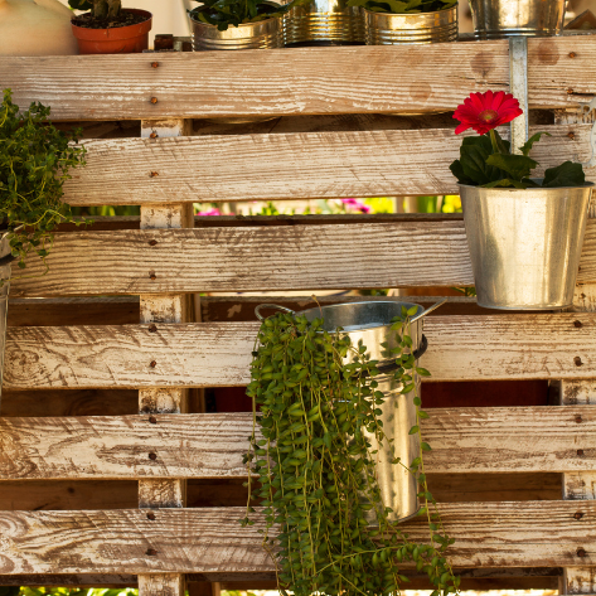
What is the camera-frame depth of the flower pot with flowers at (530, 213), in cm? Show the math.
Edge pixels: (510, 94), (510, 309)
Physical size parallel to the image plane ~ 23.1 cm
Size in the image = 309 - 94 = 215 px
Focal length ~ 2820 px
Distance = focal length * physical size / size in the image = 2820 * 23.1 / 215 = 303.0 cm
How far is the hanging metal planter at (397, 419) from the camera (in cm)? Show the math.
Edge pixels: (318, 306), (415, 514)
Physical size parallel to the image plane ~ 24.8 cm
Size in the image = sqrt((415 - 318)**2 + (514 - 306)**2) = 230 px
Distance = focal length * physical size / size in the image = 2820 * 24.8 / 230 = 304.1 cm
